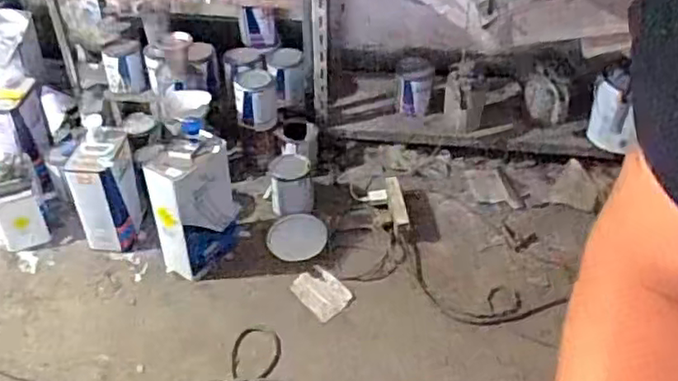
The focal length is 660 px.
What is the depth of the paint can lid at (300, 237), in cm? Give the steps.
Edges: (265, 237), (328, 237)
Real size ≈ 15.3 cm
Size in the image = 328 - 265 = 63 px
Distance = focal length × real size / size in the image = 660 × 15.3 / 63 = 160.3 cm
